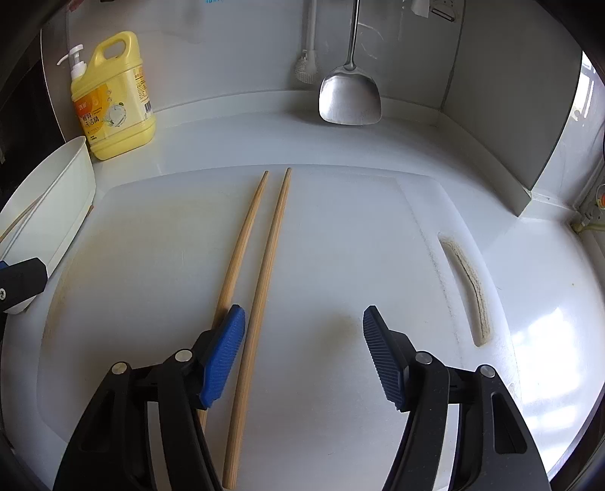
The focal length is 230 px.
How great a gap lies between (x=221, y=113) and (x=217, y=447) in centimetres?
44.0

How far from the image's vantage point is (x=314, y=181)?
0.201m

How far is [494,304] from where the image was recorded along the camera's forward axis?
0.136 m

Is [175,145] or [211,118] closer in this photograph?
[175,145]

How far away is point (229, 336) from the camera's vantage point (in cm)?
9.4

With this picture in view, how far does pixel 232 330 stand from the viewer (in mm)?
99

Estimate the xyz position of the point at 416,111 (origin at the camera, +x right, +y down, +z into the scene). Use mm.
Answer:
(219, -285, 348)

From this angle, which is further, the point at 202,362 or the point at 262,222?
the point at 262,222

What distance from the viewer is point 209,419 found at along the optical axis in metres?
0.090

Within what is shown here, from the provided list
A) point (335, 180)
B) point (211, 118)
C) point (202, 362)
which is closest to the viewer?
point (202, 362)

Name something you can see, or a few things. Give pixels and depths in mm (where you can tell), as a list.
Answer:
- steel spatula (350,94): 269 mm
- grey wall panel (529,113)
- white cutting board (340,234): 165 mm
- brush (308,68): 280 mm

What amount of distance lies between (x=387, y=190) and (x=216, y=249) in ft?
0.514

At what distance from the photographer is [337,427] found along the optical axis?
3.65 inches

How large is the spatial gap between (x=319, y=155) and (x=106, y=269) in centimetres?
24.5

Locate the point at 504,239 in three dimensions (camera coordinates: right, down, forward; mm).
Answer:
(226, -21, 190)

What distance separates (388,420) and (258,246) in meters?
0.134

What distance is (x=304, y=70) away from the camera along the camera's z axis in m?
0.283

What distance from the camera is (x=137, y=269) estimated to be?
0.141 metres
